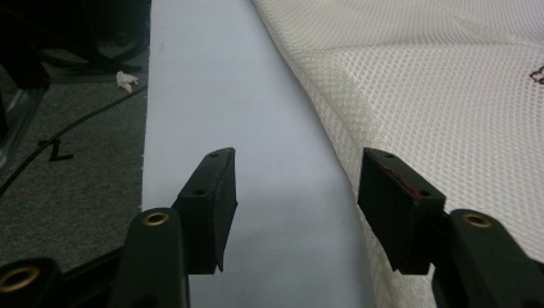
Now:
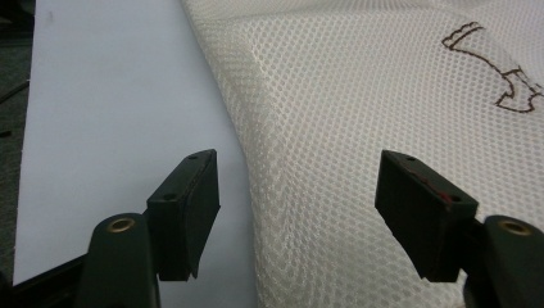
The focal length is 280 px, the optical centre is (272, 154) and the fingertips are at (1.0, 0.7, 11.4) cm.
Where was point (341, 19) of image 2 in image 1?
[430, 52]
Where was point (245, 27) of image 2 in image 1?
[342, 56]
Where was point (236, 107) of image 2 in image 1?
[337, 127]
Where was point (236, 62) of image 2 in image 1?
[338, 85]
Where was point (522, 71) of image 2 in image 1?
out of view
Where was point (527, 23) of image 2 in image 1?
out of view
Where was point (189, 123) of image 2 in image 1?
[287, 142]
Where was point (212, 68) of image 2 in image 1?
[309, 92]
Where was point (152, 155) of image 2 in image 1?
[255, 169]
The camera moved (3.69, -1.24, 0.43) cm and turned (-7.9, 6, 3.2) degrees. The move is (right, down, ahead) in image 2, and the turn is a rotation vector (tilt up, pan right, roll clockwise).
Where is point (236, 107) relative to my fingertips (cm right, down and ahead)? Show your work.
In image 1: (337, 127)
Lens distortion: small
Without the rotation = (337, 127) rotated by (7.9, -6, -3.2) degrees = (305, 85)
Disparity in x = 305 - 236 = 69 px
Pixels from centre = 305 - 272 = 33 px
Depth = (focal length × move right - pixels from centre × move ahead) / disparity = (280 × 3.69 - 33 × 0.43) / 69 = (1033.2 - 14.19) / 69 = 1019.01 / 69 = 14.8 cm
Right of the camera = (x - centre x) × depth / focal length = (236 - 272) × 14.8 / 280 = -1.9 cm
Down from the camera = (y - centre y) × depth / focal length = (107 - 154) × 14.8 / 280 = -2.5 cm
From the fingertips = (right, down, depth) - fingertips = (-1.9, -2.5, 14.8) - (1.0, 0.7, 11.4) = (-2.9, -3.2, 3.4) cm
Between the fingers? no
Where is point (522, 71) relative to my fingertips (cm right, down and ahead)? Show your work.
In image 1: out of view, so can't triangulate
Depth by eye ≈ 19.2 cm
Right of the camera ≈ 17.4 cm
Down from the camera ≈ -5.8 cm
From the fingertips = (right, down, depth) - fingertips = (17.4, -5.8, 19.2) - (1.0, 0.7, 11.4) = (16.4, -6.5, 7.8) cm
Between the fingers? no
